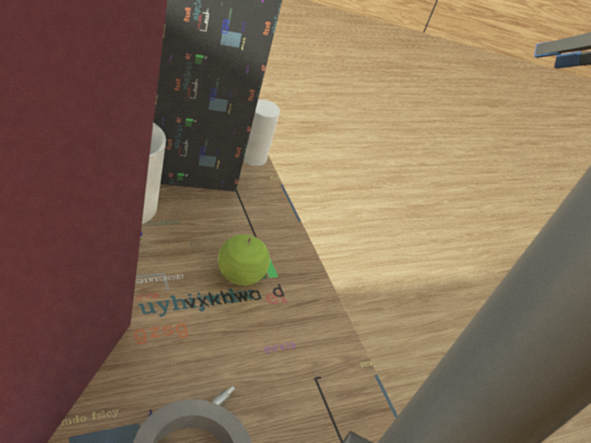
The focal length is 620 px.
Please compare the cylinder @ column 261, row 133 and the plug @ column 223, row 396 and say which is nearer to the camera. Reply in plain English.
The plug is in front.
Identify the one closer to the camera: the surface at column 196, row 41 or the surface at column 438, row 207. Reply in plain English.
The surface at column 196, row 41 is closest.
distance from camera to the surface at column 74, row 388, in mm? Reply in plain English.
563 mm from the camera.
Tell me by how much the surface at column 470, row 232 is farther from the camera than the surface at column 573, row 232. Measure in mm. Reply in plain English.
Close to 2060 mm.
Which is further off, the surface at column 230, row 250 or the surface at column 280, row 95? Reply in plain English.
That would be the surface at column 280, row 95.
